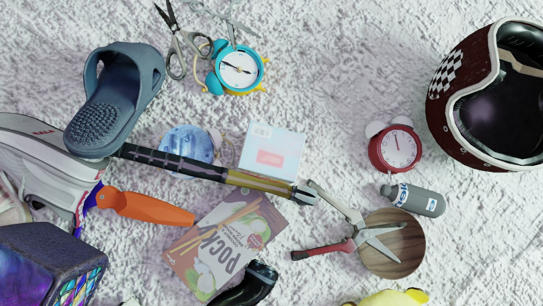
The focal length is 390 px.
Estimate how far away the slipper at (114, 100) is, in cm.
57.3
